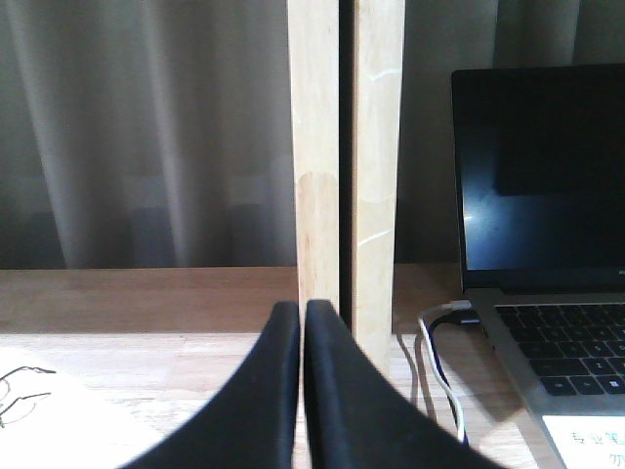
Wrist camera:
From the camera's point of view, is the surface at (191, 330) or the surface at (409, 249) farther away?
surface at (409, 249)
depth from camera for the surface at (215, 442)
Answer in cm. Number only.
6.5
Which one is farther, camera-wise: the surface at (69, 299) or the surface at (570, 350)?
surface at (69, 299)
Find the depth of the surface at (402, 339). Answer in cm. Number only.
41.3
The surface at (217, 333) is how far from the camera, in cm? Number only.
42.7
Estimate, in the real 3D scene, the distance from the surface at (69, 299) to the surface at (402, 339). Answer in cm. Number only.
32.3
